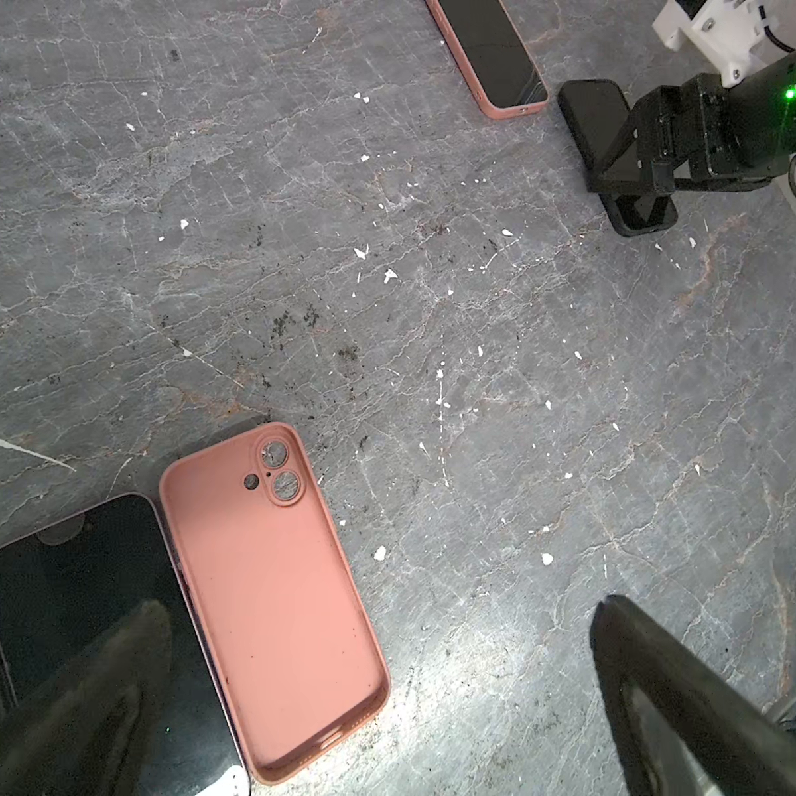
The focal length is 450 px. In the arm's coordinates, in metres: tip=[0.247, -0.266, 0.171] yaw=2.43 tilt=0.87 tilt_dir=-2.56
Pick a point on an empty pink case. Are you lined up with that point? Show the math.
Empty pink case: pixel (279, 606)
Going straight down, the gripper lands at: (293, 589)
Error right in the image ≈ -0.007 m
Error up in the image ≈ -0.007 m
Image right, in the arm's axes = (cos(yaw), sin(yaw)) = (cos(2.43), sin(2.43)) = (-0.757, 0.653)
Image up, in the arm's axes = (-sin(yaw), cos(yaw)) = (-0.653, -0.757)
Move = error right × image right + error up × image up = -0.007 × (-0.757, 0.653) + (-0.007) × (-0.653, -0.757) = (0.010, 0.001) m
Goal = tip + move = (0.247, -0.266) + (0.010, 0.001) = (0.257, -0.265) m
Length of the move = √(0.010² + 0.001²) = 0.010 m
Lined up (within 0.02 m)? 0.010 < 0.02, so yes
